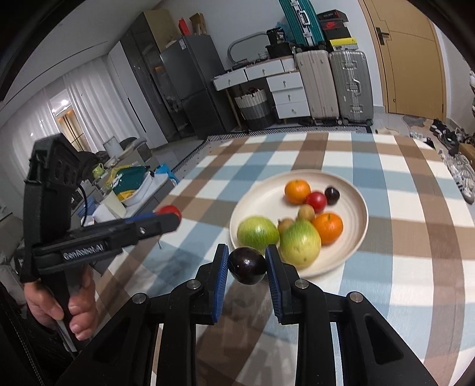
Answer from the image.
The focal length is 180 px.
**Question:** Would the dark plum go between two walls 1 cm apart?
(1) Yes
(2) No
**Answer:** 2

